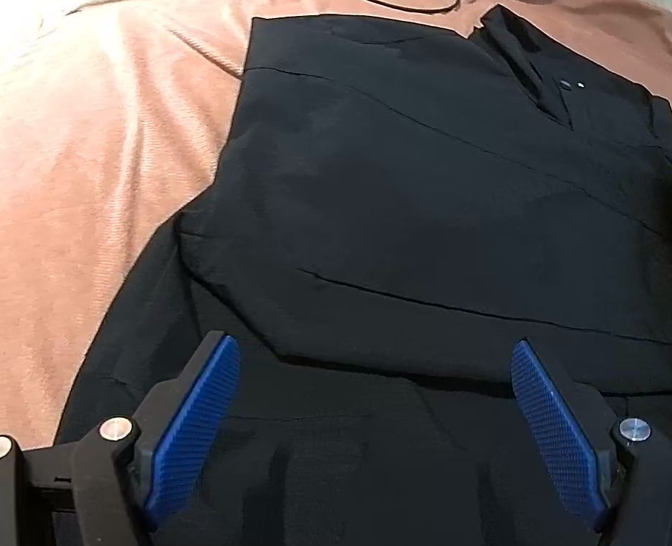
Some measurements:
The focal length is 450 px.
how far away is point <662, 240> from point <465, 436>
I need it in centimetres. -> 21 cm
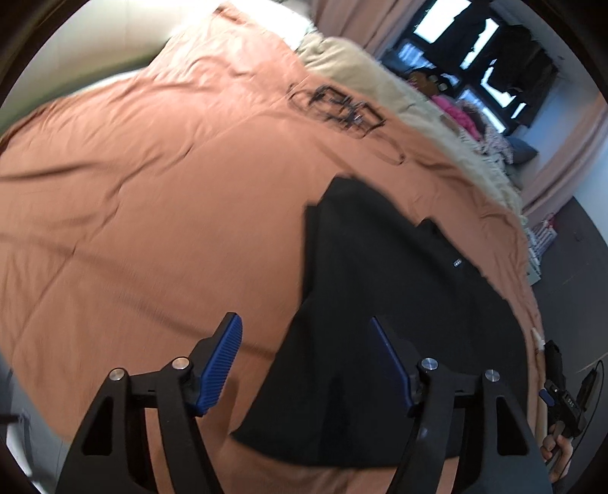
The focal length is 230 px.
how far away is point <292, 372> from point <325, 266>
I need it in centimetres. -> 10 cm
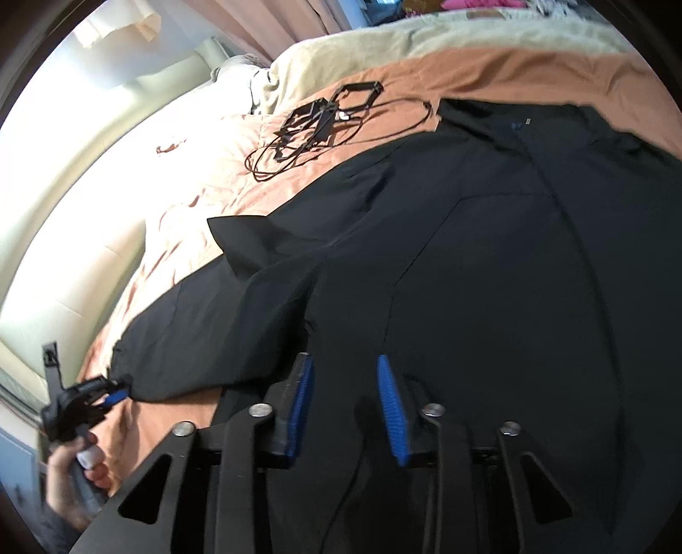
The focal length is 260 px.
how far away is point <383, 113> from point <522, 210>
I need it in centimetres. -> 31 cm
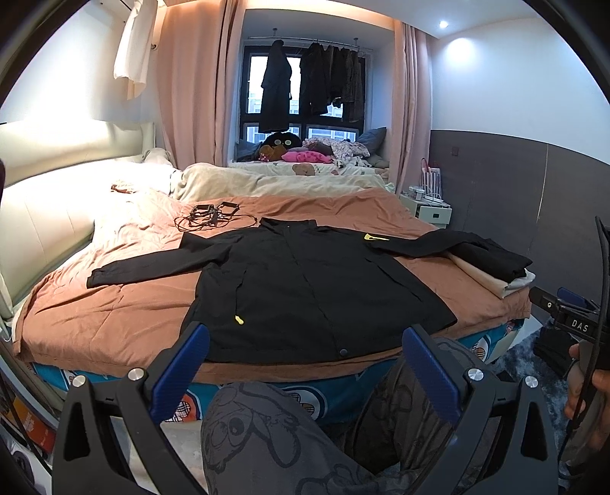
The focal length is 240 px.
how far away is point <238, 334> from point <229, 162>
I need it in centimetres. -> 177 cm
